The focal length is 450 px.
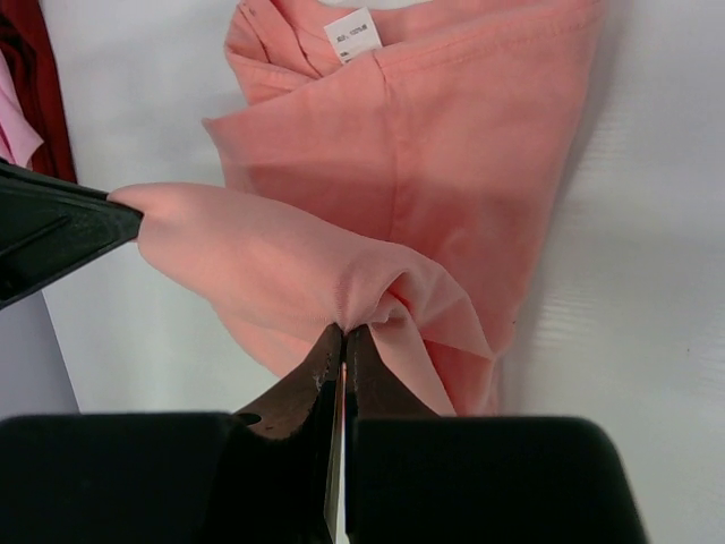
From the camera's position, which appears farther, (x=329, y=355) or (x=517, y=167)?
(x=517, y=167)

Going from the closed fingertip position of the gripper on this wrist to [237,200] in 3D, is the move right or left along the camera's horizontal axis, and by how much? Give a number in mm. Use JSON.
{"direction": "left", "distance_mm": 53}

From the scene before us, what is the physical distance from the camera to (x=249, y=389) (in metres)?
0.414

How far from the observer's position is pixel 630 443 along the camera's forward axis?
22.1 cm

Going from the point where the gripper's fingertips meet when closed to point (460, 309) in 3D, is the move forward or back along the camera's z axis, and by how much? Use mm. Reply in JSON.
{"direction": "forward", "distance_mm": 50}

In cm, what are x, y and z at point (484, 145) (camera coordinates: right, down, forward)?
(5.6, -6.1, 21.0)

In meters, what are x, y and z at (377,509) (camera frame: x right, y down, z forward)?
(0.001, 0.016, 0.030)

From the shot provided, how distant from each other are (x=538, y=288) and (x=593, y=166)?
2.51 inches

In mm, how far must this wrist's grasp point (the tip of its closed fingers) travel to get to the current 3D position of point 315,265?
25

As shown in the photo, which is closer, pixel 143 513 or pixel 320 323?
pixel 143 513

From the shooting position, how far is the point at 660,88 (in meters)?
0.175

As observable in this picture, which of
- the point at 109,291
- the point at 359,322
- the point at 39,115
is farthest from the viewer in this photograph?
the point at 109,291

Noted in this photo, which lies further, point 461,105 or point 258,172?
point 258,172

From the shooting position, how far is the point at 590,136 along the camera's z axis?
0.636 feet

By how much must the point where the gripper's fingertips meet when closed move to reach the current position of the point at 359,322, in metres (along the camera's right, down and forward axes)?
(0.004, -0.005, -0.012)

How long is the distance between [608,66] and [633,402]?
0.154 metres

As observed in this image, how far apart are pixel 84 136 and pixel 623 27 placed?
0.488 m

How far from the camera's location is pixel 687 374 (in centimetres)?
19.8

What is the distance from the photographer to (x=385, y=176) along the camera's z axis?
0.811ft

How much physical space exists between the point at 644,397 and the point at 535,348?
0.053 metres

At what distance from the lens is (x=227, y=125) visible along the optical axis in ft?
0.968

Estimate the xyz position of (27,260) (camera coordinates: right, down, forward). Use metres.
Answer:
(-0.176, -0.008, 0.232)

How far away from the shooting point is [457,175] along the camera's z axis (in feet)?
0.725

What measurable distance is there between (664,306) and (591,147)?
0.077m

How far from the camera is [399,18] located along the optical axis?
8.90 inches

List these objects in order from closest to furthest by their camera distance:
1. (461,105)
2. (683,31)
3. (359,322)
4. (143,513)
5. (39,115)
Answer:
(143,513), (359,322), (683,31), (461,105), (39,115)

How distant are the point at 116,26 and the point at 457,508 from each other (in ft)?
1.521
